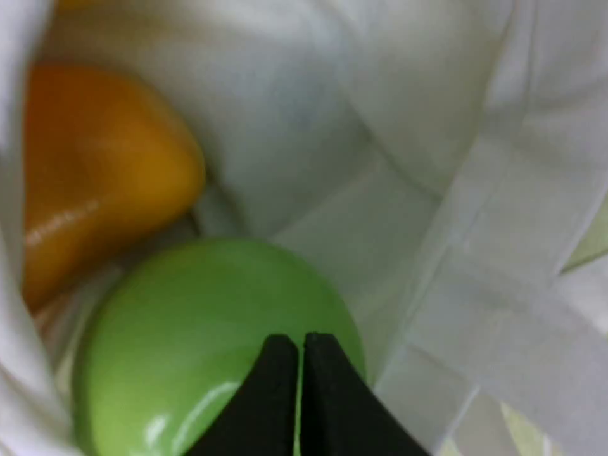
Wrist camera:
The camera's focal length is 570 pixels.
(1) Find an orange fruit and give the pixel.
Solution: (97,171)
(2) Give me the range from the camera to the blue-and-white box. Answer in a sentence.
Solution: I can't tell, because I don't see any blue-and-white box.
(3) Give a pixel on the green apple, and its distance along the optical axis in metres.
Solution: (185,342), 0.131 m
